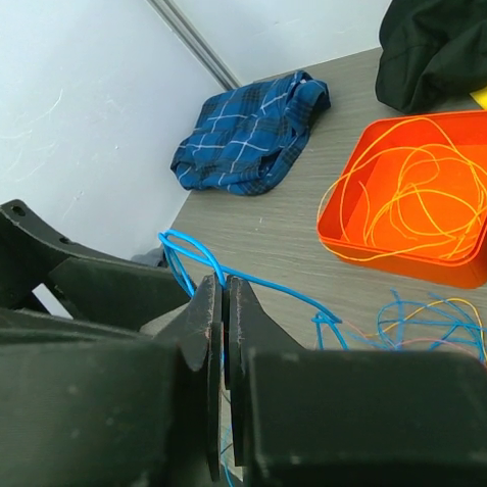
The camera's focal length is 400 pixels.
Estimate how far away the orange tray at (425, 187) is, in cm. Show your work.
Physical size ≈ 19.5 cm
Edges: (395, 273), (453, 112)
Apparent size = sqrt((453 - 395)^2 + (273 - 112)^2) = 171 px
Distance = focal length * physical size / apparent size = 400 * 19.5 / 171 = 45.6 cm
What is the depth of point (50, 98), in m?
0.712
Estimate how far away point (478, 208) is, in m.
0.422
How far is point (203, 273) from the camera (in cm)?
67.8
